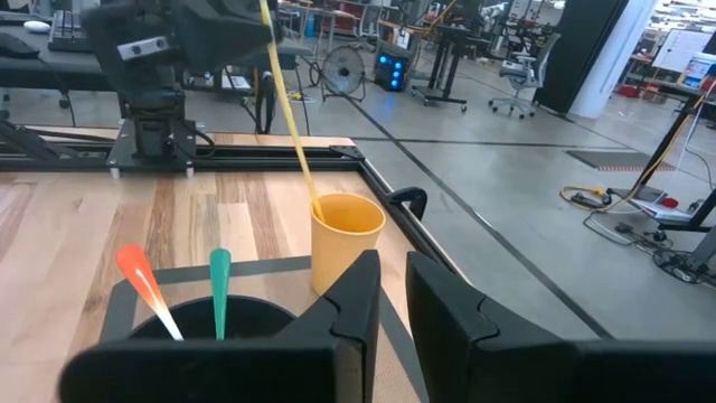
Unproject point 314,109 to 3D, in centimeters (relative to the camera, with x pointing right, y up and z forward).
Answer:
(-45.3, 98.0, 377.7)

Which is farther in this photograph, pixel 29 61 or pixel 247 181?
pixel 29 61

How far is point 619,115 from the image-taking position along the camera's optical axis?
5.822 m

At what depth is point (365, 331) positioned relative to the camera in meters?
0.062

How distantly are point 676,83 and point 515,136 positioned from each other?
1.825 metres

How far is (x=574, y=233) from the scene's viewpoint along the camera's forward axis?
97.93 inches

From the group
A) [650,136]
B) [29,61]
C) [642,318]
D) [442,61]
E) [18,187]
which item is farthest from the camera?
[650,136]

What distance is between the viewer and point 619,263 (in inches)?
88.61

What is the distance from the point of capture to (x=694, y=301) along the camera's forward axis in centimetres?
205.3

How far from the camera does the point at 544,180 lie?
3.225m

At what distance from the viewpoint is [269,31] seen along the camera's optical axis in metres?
0.285

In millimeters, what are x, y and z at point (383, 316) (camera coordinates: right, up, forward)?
(28, -127, 409)

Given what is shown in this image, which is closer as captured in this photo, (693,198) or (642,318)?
(642,318)

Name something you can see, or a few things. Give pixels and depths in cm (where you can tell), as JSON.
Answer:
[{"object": "long thin yellow utensil", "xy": [289, 112]}, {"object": "green-handled utensil", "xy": [219, 274], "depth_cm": 29.8}]

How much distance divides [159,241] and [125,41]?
0.837 feet

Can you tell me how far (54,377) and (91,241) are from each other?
0.183 meters

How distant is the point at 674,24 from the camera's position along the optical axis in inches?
176.33

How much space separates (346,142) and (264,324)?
1.846 ft
